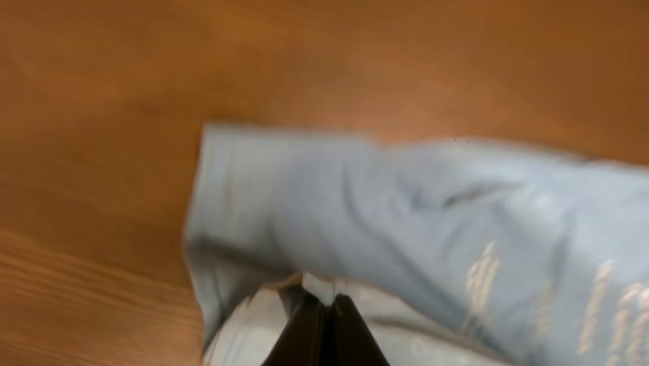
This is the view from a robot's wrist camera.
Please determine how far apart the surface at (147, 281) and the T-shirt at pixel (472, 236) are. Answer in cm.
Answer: 26.3 centimeters
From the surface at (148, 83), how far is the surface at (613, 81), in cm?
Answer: 39.8 centimeters
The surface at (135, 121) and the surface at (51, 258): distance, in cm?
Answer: 11.6 centimeters
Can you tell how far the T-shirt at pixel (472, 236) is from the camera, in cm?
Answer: 30.6 centimeters
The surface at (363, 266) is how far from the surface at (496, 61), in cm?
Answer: 20.8 centimeters
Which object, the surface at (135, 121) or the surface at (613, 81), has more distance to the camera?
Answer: the surface at (613, 81)
